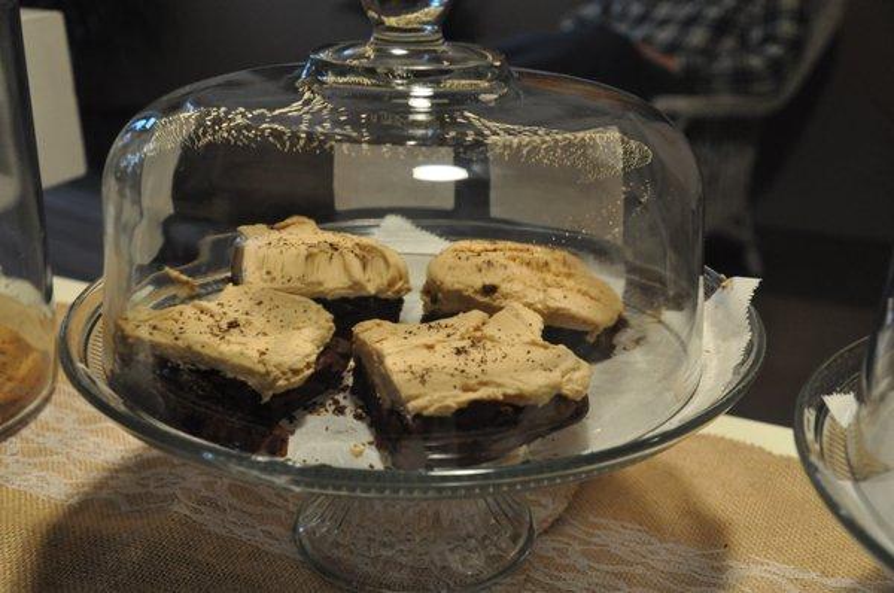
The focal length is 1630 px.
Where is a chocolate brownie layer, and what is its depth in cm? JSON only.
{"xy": [227, 398], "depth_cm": 64.6}
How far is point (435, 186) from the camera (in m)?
0.701
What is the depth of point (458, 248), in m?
0.735
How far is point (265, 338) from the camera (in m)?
0.659
